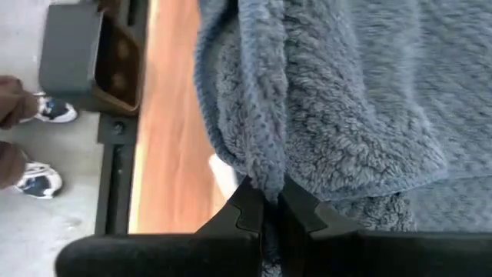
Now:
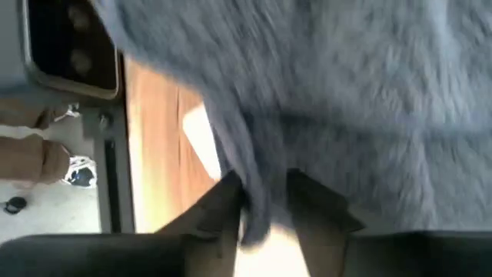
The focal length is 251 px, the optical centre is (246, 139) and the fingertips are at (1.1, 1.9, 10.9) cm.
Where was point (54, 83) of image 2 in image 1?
[95, 92]
